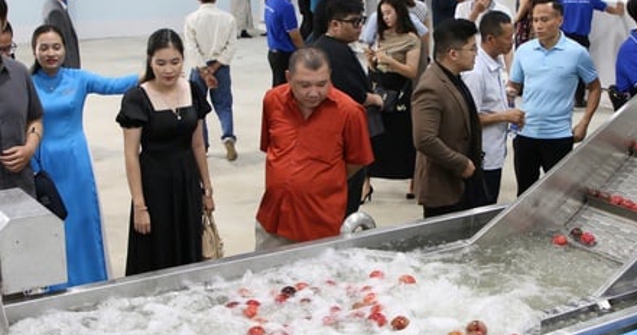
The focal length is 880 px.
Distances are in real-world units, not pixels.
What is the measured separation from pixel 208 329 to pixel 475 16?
6432mm

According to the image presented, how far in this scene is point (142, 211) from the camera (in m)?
3.76

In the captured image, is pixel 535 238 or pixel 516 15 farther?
pixel 516 15

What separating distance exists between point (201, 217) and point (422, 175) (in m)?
1.01

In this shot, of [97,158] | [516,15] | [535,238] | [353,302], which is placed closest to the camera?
[353,302]

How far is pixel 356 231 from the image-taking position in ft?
11.2

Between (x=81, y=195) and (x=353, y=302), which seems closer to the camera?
(x=353, y=302)

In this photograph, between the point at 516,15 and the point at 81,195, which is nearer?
the point at 81,195

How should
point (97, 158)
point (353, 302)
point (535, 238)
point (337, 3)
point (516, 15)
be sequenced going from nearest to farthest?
point (353, 302), point (535, 238), point (337, 3), point (97, 158), point (516, 15)

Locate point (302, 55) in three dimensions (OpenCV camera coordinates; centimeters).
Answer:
(-6, -44, 345)

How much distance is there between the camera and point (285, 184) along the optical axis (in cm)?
360

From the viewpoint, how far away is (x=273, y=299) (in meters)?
2.95

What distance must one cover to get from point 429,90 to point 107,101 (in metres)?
6.38

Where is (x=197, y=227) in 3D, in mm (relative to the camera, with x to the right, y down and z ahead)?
(-533, 263, 3905)

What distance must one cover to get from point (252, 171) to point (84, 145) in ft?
9.38

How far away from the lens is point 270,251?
3.17 metres

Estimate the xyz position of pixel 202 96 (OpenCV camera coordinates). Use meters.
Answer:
(-0.51, -0.32, 3.92)

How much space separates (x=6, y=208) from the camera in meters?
2.51

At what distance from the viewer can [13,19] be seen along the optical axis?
1403 cm

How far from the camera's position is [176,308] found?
286cm

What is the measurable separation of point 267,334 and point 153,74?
1.45 metres

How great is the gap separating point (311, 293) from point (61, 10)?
4.32m

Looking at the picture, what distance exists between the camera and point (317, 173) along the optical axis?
3583mm
